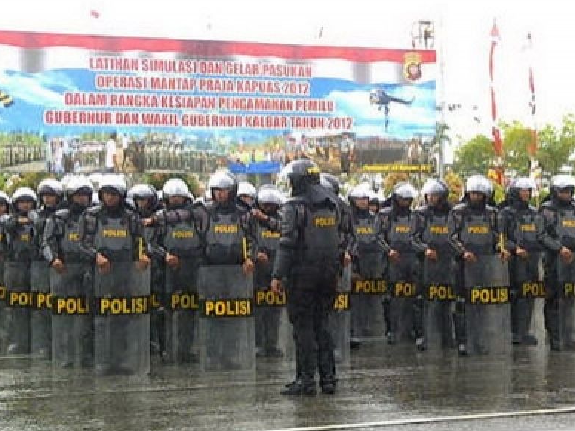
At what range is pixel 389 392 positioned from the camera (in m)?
11.3

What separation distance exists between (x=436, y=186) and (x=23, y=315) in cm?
521

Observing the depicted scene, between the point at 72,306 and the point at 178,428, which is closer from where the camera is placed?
the point at 178,428

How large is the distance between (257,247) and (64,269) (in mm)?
2094

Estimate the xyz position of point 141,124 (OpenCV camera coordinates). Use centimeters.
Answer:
(-380, -237, 3496)

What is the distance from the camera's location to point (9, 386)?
12.5m

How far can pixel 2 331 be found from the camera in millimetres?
16869

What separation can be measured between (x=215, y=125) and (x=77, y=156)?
384 centimetres

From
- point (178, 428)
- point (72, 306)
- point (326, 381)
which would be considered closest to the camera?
point (178, 428)

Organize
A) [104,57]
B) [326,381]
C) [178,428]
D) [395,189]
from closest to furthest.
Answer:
[178,428]
[326,381]
[395,189]
[104,57]

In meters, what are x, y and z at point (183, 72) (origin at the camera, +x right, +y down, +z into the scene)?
(-2.76, -3.80, 35.39)

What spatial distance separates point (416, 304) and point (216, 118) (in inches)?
777

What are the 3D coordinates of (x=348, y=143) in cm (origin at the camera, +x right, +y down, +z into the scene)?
(171, -202, 3725)

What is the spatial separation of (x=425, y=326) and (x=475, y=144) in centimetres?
4195

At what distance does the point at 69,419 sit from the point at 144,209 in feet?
16.9

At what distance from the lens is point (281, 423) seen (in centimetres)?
960

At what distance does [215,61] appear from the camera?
35724 millimetres

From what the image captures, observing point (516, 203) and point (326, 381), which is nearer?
point (326, 381)

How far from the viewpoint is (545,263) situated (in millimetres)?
15647

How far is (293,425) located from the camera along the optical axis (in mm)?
9514

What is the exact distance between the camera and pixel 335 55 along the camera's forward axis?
3695 cm

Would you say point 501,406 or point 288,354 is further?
point 288,354

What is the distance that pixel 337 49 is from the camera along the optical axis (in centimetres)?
3695
